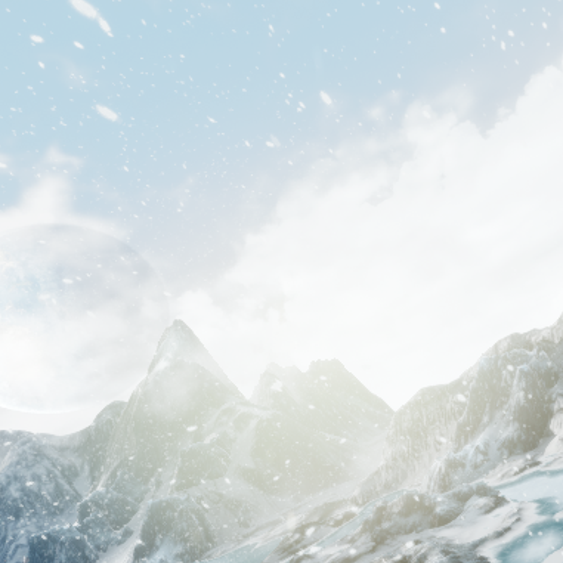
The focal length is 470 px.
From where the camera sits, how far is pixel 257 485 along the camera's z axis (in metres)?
46.8

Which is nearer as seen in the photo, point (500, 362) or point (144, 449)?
point (500, 362)

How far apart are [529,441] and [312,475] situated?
3205 cm

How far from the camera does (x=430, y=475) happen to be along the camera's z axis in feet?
70.3

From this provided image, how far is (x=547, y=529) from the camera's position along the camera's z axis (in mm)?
10334

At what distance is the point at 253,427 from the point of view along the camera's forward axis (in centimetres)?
5598

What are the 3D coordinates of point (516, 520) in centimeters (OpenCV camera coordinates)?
(628, 647, 1124)

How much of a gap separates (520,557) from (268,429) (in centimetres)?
4551

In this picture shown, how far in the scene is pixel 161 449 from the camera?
6378cm

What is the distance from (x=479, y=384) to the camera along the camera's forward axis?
2565cm

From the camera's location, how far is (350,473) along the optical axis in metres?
47.8

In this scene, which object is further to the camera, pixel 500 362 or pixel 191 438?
pixel 191 438

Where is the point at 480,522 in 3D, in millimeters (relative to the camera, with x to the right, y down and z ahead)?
(5943, 7262, 12687)

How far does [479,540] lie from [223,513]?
37.8 meters

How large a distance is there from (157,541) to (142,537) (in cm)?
153

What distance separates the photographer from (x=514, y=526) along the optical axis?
10.9 metres

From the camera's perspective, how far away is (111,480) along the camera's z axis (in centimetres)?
6232

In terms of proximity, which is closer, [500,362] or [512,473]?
[512,473]

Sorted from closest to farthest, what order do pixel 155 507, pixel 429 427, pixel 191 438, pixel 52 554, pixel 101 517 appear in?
pixel 429 427 → pixel 155 507 → pixel 52 554 → pixel 101 517 → pixel 191 438

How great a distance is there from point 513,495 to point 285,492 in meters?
34.4

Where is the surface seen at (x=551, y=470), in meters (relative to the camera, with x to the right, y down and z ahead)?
(9.74, 6.88, 15.14)

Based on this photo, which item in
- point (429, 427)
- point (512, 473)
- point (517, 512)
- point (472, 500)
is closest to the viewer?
point (517, 512)

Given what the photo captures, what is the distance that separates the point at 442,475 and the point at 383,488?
338 inches
